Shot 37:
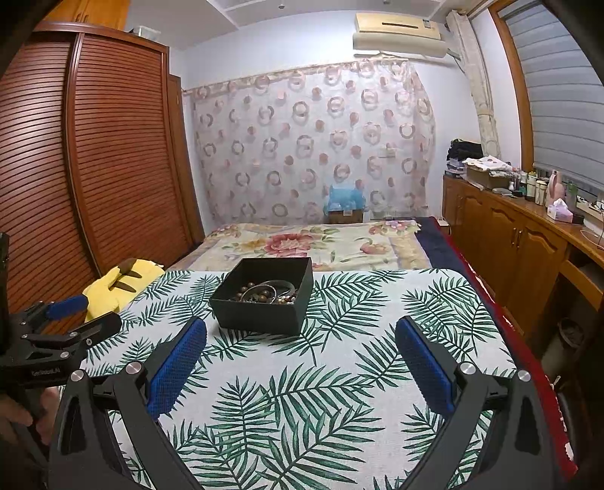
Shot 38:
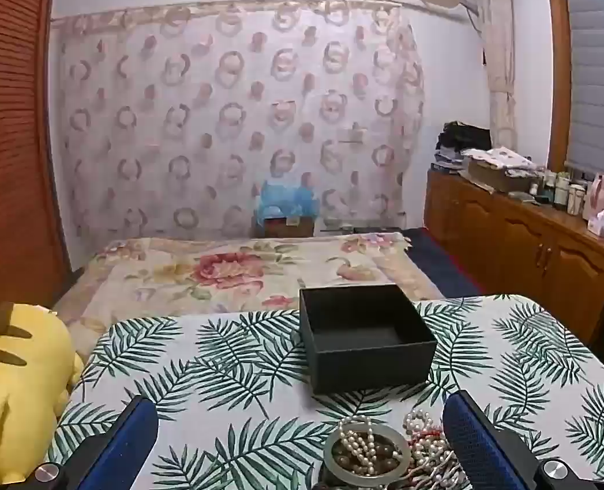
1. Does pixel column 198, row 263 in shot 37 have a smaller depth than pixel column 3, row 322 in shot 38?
no
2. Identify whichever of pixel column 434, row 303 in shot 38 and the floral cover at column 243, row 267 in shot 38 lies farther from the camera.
floral cover at column 243, row 267 in shot 38
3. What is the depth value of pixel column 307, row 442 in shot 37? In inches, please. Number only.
7
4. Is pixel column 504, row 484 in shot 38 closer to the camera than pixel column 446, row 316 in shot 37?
yes
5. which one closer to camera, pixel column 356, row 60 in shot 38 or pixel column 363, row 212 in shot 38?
pixel column 356, row 60 in shot 38
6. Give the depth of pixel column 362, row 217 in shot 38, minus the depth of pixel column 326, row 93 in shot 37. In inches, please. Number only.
25
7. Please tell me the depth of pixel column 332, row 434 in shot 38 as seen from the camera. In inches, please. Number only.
11
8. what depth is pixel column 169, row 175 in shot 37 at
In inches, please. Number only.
47
